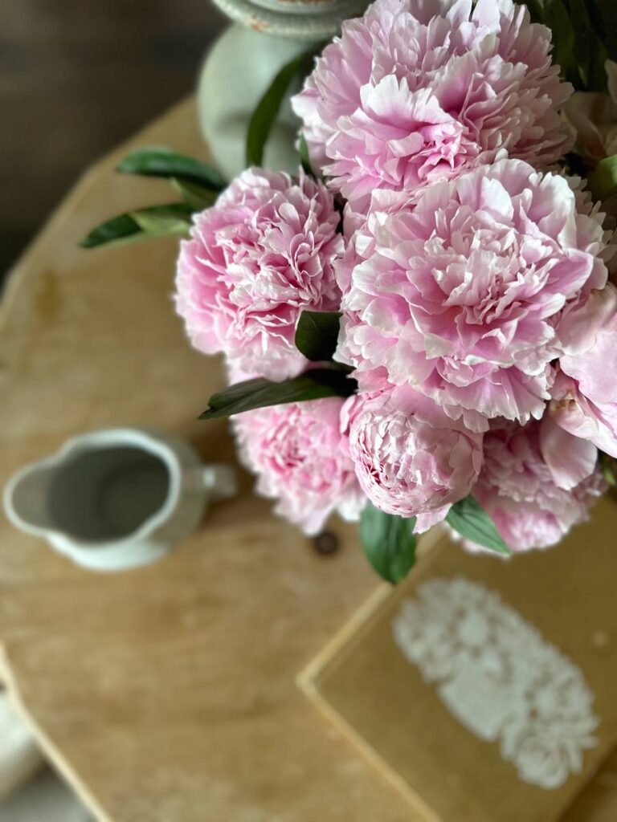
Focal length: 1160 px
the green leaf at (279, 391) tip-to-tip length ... 83 mm
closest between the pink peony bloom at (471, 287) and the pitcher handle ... the pink peony bloom
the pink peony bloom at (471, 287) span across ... 129 mm
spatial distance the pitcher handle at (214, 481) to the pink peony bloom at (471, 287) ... 369 mm
